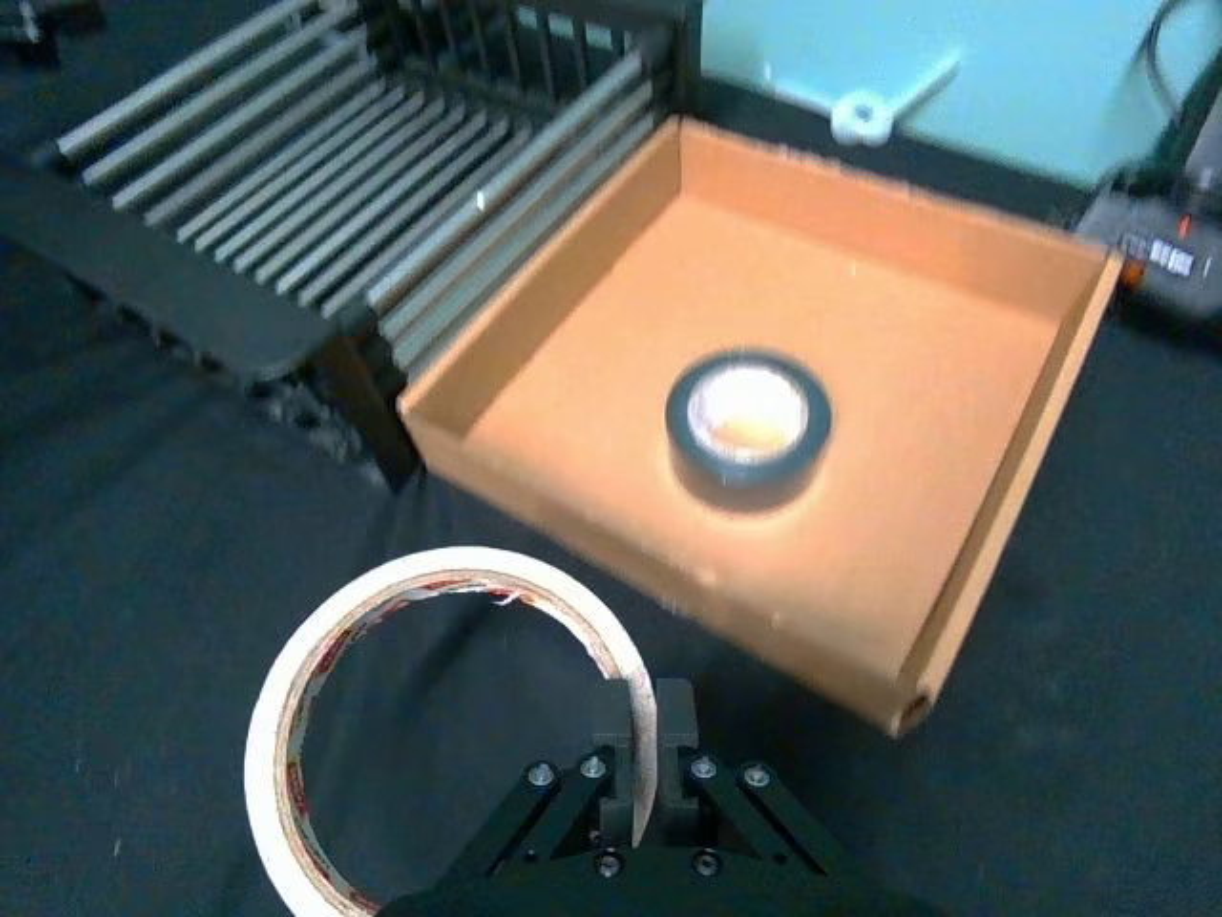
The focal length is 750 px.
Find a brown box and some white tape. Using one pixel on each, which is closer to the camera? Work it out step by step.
Brown box: pixel (944, 316), depth ≈ 32.4 cm
White tape: pixel (302, 874), depth ≈ 16.6 cm
Compare the depths: 16.6 < 32.4
Closer: white tape
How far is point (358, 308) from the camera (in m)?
0.24
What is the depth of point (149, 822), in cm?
23.8
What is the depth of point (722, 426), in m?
0.30
